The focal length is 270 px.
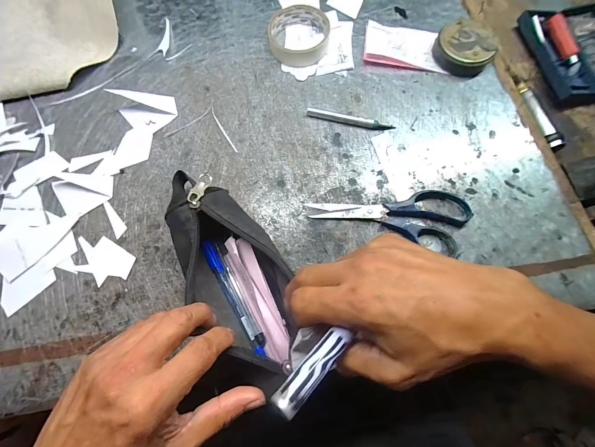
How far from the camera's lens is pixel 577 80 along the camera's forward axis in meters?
0.398

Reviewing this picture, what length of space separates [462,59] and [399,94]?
0.086 metres

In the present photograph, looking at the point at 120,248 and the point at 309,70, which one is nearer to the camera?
the point at 120,248

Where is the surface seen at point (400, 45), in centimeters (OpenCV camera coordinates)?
(14.8, -25.4, 39.2)

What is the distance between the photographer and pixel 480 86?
36.6cm

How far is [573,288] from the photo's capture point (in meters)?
0.282

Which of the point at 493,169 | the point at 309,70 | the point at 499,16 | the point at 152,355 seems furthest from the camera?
the point at 499,16

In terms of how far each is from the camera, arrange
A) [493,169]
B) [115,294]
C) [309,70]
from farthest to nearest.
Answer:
[309,70], [493,169], [115,294]

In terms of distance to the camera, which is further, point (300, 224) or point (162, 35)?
point (162, 35)

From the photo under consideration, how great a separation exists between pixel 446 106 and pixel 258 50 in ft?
0.883

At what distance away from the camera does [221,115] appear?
0.359 meters

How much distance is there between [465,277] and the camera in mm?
168

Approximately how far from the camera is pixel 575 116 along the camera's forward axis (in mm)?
381

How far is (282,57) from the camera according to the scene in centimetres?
38.2

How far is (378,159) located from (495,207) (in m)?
0.143

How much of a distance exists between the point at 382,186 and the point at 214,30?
13.01 inches

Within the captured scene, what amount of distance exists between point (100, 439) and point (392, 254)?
7.84 inches

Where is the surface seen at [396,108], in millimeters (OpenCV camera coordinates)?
(131, -152, 362)

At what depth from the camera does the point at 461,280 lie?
166mm

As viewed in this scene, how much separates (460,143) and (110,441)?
0.424 m

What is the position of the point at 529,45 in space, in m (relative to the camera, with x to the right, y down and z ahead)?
(0.347, -0.266, 0.410)

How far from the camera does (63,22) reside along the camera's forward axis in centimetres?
38.6

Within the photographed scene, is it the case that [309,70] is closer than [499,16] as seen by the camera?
Yes
